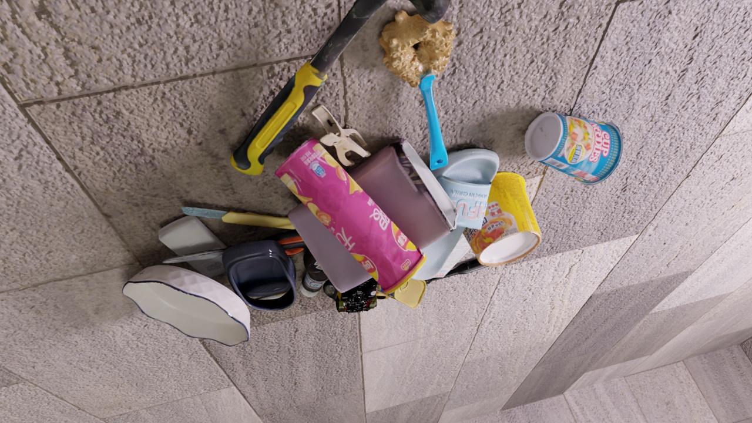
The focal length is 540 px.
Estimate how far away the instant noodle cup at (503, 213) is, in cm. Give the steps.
Opposite edges: (497, 173), (522, 257)
Physical size across the line of sight: about 14.7 cm
Apparent size = sqrt((522 - 497)^2 + (257 - 173)^2) = 88 px
Distance from the camera = focal length * physical size / apparent size = 540 * 14.7 / 88 = 90.2 cm
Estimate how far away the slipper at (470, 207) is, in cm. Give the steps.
Opposite edges: (472, 148), (435, 277)
Physical size across the line of sight: about 20.6 cm
Apparent size = sqrt((472 - 435)^2 + (277 - 148)^2) = 134 px
Distance from the camera = focal length * physical size / apparent size = 540 * 20.6 / 134 = 83.0 cm
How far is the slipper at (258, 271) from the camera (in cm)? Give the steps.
Opposite edges: (224, 269), (295, 269)
Physical size across the line of sight: about 11.3 cm
Apparent size = 295 - 224 = 71 px
Distance from the camera = focal length * physical size / apparent size = 540 * 11.3 / 71 = 85.9 cm
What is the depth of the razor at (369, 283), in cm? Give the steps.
Opposite edges: (322, 289), (376, 289)
Physical size across the line of sight: about 10.3 cm
Apparent size = 376 - 322 = 54 px
Distance from the camera = focal length * physical size / apparent size = 540 * 10.3 / 54 = 103.0 cm
